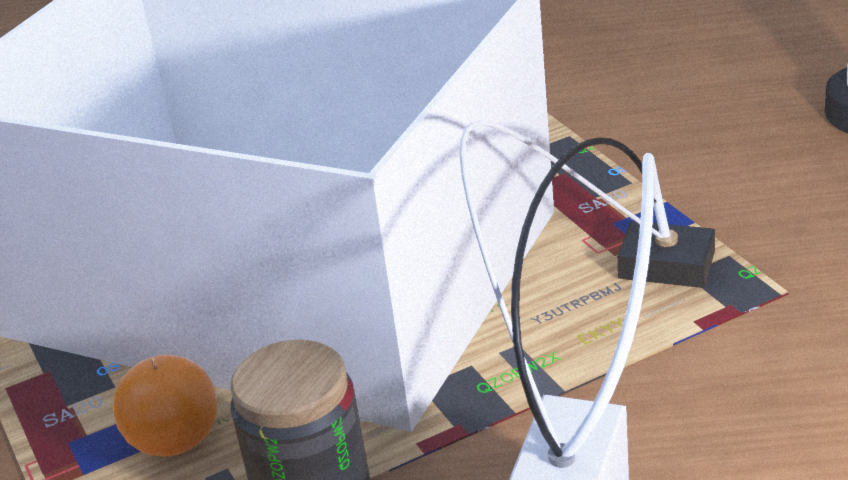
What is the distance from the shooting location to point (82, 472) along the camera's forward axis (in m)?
1.040

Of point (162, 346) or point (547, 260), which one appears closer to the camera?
point (162, 346)

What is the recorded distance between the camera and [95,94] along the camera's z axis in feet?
4.174

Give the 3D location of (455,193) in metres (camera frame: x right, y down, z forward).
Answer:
(0.023, -0.034, 1.043)

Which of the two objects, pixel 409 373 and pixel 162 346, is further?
pixel 162 346

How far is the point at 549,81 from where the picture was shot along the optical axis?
1.458 meters

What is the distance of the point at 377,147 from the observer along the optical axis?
4.239ft

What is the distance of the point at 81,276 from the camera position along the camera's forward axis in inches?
43.28

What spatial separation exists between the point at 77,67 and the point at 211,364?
32.2 cm

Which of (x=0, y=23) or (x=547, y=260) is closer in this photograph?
(x=547, y=260)

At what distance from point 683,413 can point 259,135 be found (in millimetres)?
522

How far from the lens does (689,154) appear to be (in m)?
1.313

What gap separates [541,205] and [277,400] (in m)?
0.391

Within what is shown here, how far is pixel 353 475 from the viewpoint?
3.122 feet

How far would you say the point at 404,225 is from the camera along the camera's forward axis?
0.970m

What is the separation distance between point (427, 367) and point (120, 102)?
0.444 m

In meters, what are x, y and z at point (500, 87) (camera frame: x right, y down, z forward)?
(0.059, -0.118, 1.091)

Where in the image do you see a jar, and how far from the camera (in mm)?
[297, 414], 902 mm
